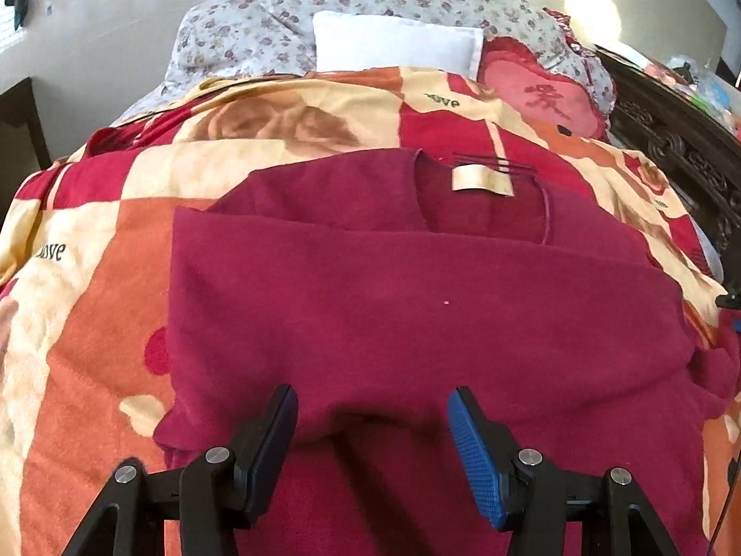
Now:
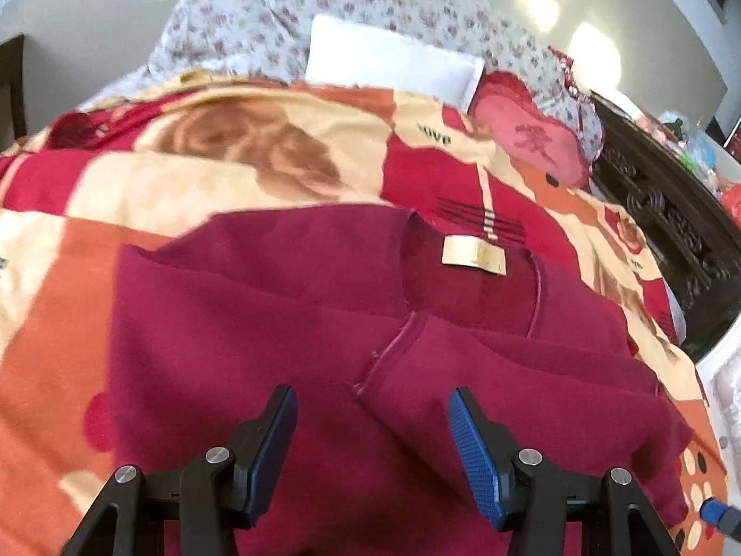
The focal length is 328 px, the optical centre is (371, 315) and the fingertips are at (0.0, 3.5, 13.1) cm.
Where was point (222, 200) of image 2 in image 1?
[259, 164]
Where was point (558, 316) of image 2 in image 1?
[571, 229]
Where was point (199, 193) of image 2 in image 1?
[238, 161]
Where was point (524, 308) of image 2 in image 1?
[535, 222]
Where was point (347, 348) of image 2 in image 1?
[374, 256]
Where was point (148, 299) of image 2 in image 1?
[202, 244]
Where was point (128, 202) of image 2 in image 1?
[177, 178]
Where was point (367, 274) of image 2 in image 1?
[386, 203]
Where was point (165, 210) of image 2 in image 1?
[210, 178]
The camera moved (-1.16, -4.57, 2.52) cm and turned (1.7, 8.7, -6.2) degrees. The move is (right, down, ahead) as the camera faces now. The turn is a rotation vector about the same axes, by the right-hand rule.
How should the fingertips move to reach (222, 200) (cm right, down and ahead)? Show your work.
Match in image 1: (259, 164)
Lens distortion: too large to triangulate
Depth by eye: about 18.4 cm
Right of the camera: about -9.4 cm
Down from the camera: about -7.3 cm
From the fingertips = (right, down, depth) - fingertips = (-9.4, -7.3, 18.4) - (0.0, 3.5, 13.1) = (-9.4, -10.8, 5.3) cm
Between the fingers? no
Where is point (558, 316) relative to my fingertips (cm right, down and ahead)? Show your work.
Match in image 1: (571, 229)
Lens distortion: too large to triangulate
Depth by eye: about 21.0 cm
Right of the camera: about 13.6 cm
Down from the camera: about 0.1 cm
From the fingertips = (right, down, depth) - fingertips = (13.6, 0.1, 21.0) - (0.0, 3.5, 13.1) = (13.6, -3.4, 7.9) cm
Between the fingers? no
